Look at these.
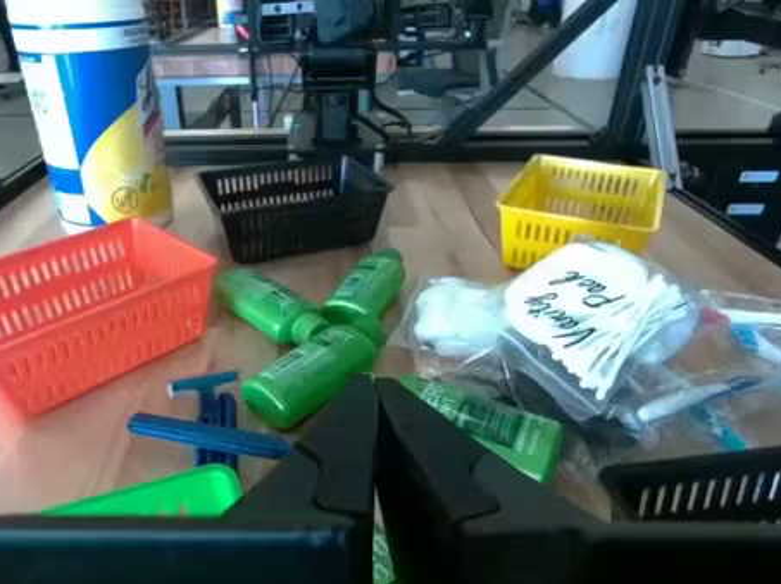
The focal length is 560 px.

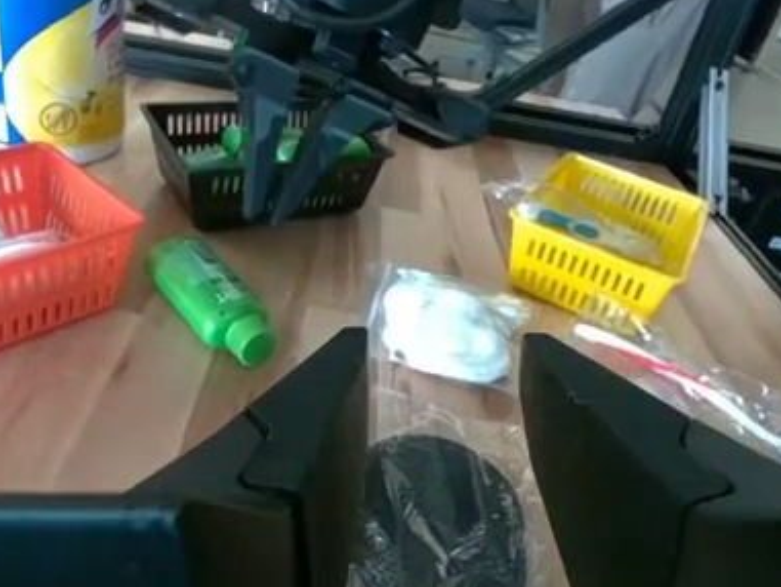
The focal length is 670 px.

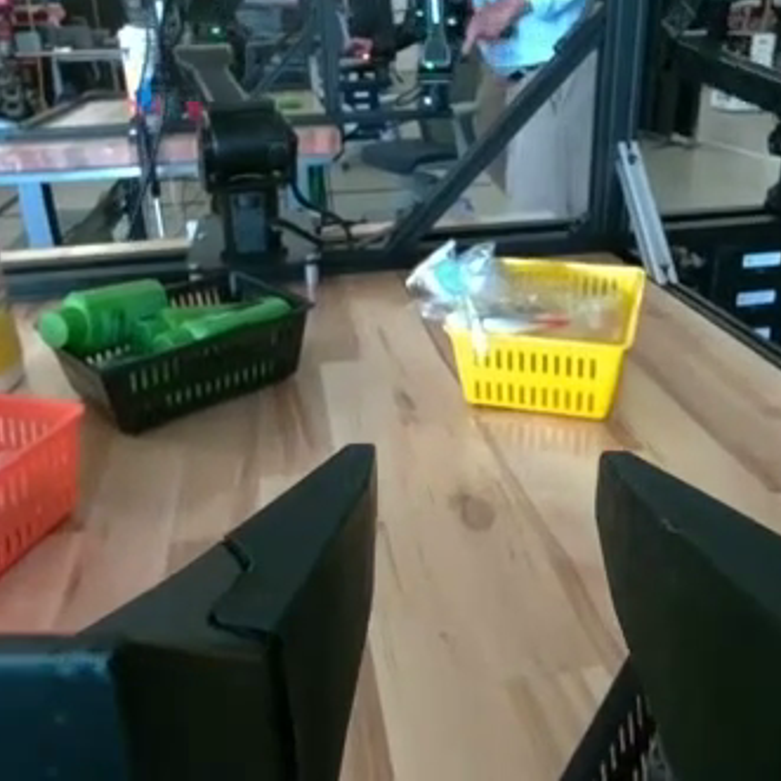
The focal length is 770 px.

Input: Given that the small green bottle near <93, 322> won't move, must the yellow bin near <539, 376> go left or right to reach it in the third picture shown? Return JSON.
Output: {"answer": "left"}
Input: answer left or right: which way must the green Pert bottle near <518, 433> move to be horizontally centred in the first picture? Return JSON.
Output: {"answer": "left"}
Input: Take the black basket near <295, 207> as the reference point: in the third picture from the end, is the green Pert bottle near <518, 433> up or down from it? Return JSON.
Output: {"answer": "down"}
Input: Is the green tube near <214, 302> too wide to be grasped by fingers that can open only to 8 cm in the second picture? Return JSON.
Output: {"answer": false}
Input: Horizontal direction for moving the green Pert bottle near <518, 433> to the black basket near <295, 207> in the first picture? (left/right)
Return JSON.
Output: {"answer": "left"}
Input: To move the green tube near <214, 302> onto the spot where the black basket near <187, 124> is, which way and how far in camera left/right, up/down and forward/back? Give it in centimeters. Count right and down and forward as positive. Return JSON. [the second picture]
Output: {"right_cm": -5.8, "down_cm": -12.2, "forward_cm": 14.8}
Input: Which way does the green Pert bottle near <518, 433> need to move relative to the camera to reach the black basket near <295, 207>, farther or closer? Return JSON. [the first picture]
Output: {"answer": "farther"}
